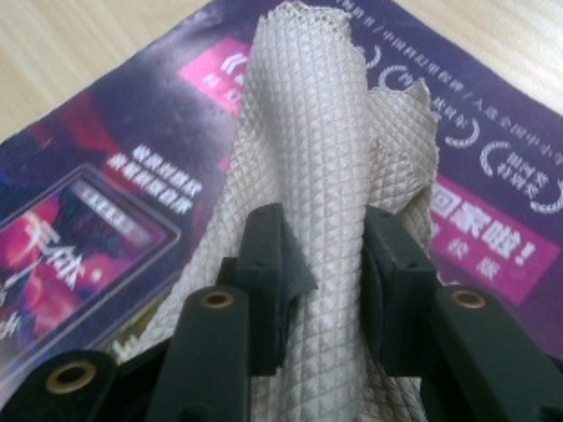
### how much behind the beige waffle-textured cloth near column 306, row 109 is the cover near column 42, row 256
I need it in mm. Return JSON.
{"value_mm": 26}

### From the camera's point of view, which is nearer: pixel column 524, row 207 or pixel column 238, row 270? Return JSON.
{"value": "pixel column 238, row 270"}

### Nearer to camera: pixel column 218, row 252, or pixel column 294, row 370? Return JSON.
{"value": "pixel column 294, row 370"}

### distance from camera to pixel column 165, row 308? I need it in mm. Return JSON.
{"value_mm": 101}

### Compute the depth of pixel column 346, row 176 in camera coordinates. I need it in mm. Return JSON.
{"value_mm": 84}

### How far does the camera sit from pixel column 37, row 191? I need it in mm. Return JSON.
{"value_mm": 122}

### Estimate the real-world distance between the beige waffle-textured cloth near column 306, row 109 and the cover near column 42, row 256. I need it in mm. Return JSON.
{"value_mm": 87}

